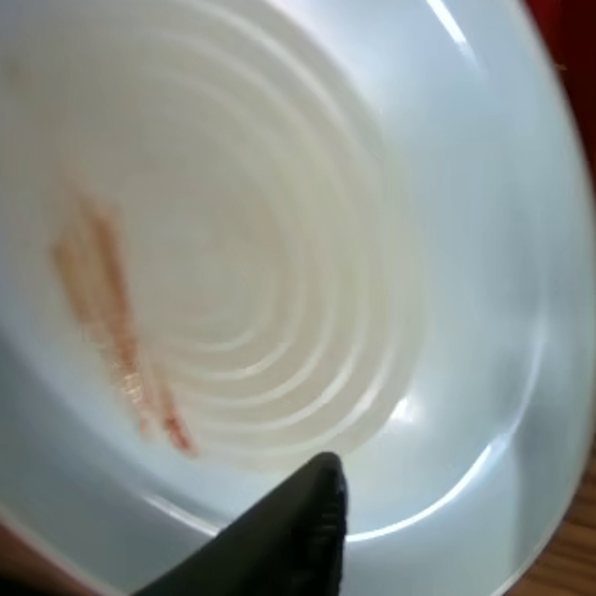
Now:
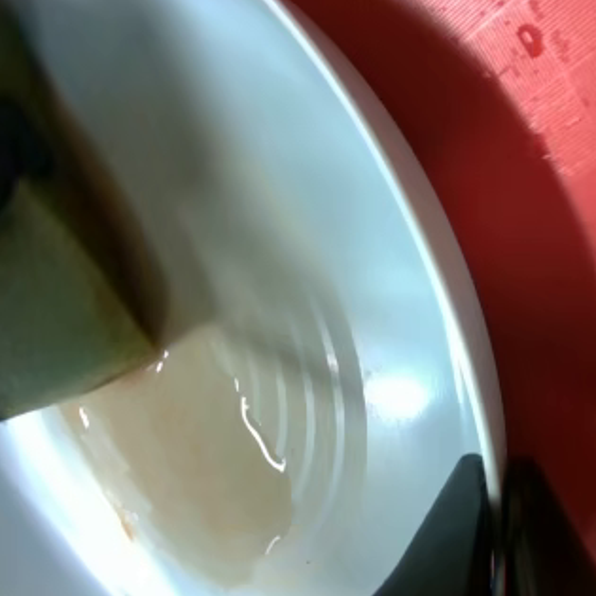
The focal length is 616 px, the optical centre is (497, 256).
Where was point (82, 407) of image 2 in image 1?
out of view
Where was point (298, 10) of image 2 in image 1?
out of view
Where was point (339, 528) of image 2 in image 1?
out of view
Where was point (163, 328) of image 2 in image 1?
out of view
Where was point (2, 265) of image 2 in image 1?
out of view
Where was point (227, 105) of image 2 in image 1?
out of view
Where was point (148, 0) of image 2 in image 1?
out of view
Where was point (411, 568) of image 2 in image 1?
on the gripper
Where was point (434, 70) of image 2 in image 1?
out of view
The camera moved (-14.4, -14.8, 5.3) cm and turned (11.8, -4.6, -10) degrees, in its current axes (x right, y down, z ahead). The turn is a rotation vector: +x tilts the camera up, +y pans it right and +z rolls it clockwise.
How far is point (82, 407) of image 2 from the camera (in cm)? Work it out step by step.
Match in image 1: out of view, so can't triangulate
Depth ≈ 14.2 cm
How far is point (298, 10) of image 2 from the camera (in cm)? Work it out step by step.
Match in image 1: out of view, so can't triangulate
Depth ≈ 9.6 cm
